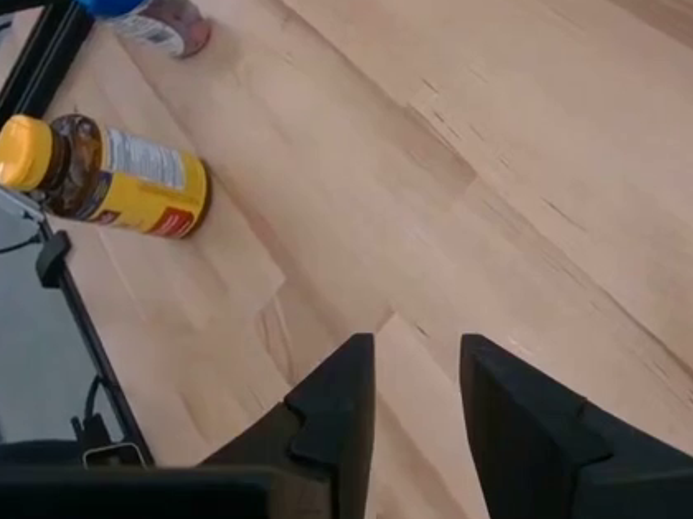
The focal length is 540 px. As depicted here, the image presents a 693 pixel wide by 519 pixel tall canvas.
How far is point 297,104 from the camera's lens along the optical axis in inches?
15.56

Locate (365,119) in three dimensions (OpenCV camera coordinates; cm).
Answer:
(1.3, -9.3, 35.7)

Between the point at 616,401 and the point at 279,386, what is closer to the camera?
the point at 616,401

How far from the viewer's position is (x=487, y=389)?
0.085 metres

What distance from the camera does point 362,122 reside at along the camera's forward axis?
0.359 metres

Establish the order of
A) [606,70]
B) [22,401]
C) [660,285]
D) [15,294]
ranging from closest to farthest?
[660,285] → [606,70] → [22,401] → [15,294]

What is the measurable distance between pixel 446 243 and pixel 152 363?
0.279 metres

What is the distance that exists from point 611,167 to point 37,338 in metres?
2.458

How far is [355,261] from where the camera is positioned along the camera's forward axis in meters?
0.346

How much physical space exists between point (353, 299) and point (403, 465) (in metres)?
0.104

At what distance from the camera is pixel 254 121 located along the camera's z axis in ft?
1.379

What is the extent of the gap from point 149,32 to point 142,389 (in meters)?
0.294

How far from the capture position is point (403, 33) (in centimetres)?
34.8

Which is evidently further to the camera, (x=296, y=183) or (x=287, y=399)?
(x=296, y=183)

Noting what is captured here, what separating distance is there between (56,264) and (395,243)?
1.301ft

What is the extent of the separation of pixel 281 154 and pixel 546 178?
7.77 inches

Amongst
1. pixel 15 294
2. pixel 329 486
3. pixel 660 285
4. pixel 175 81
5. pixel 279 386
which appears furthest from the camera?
pixel 15 294

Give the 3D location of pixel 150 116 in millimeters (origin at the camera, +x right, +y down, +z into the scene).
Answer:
(-180, -133, 504)

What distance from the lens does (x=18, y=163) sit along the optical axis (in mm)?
340

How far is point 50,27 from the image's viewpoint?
1.969ft

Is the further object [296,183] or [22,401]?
[22,401]

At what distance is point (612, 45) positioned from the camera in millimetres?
269

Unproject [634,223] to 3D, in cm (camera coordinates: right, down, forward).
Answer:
(14.0, -1.8, 25.2)
